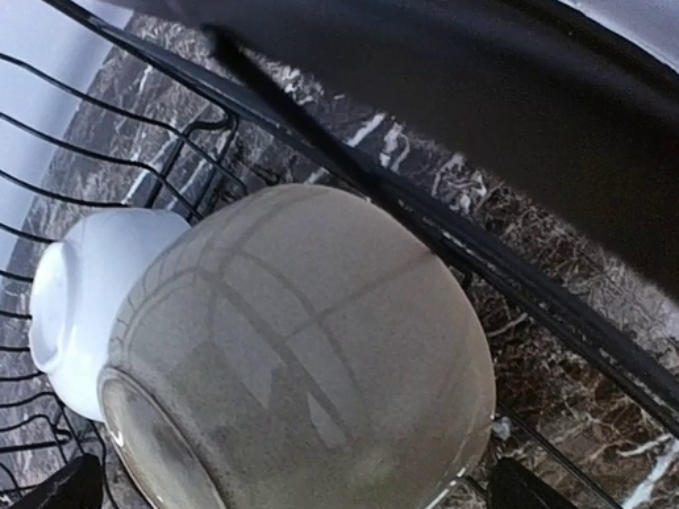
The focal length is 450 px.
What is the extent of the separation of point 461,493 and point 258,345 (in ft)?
0.377

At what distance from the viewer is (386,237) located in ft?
0.359

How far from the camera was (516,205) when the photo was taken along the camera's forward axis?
0.160m

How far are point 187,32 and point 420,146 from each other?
20.9cm

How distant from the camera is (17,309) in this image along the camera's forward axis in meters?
0.380

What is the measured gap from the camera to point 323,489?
84mm

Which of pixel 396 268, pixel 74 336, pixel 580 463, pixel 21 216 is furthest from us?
pixel 21 216

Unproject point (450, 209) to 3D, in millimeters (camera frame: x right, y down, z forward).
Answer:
(43, -17, 171)

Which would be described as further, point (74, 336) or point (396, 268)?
point (74, 336)

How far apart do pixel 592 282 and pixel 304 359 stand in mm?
109

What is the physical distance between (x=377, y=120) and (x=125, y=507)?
0.290m

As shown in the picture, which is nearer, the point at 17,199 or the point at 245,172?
the point at 245,172

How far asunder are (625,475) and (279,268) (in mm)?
138

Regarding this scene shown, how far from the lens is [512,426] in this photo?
0.486ft

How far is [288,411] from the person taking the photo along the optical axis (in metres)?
0.087

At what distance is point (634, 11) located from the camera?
0.162m

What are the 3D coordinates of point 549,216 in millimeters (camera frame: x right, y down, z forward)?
(77, -14, 153)

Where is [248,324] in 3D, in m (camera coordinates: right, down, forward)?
(-0.019, 0.015, 0.093)

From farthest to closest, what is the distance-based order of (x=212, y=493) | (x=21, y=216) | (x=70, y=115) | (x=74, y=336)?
(x=21, y=216) > (x=70, y=115) > (x=74, y=336) > (x=212, y=493)

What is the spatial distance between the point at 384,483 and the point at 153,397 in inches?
2.09

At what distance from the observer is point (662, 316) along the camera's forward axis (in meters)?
0.127

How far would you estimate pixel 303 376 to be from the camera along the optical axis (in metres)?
0.090

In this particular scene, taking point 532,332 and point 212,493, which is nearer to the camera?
point 212,493
